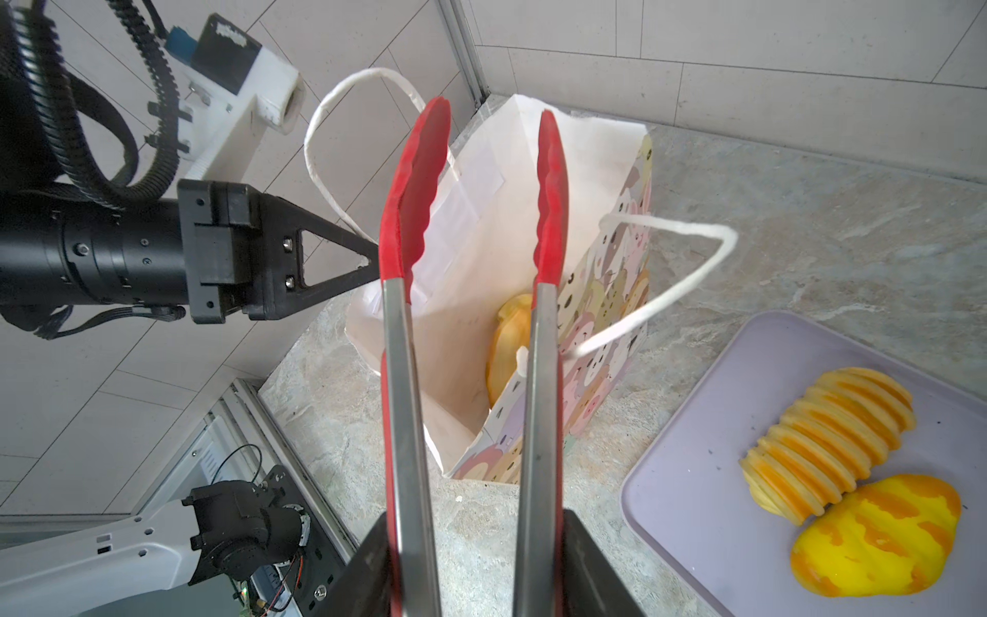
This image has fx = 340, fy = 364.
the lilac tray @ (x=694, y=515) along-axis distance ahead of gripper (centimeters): 16.0
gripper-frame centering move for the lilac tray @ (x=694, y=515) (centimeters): right by 21.5; down by 20.9
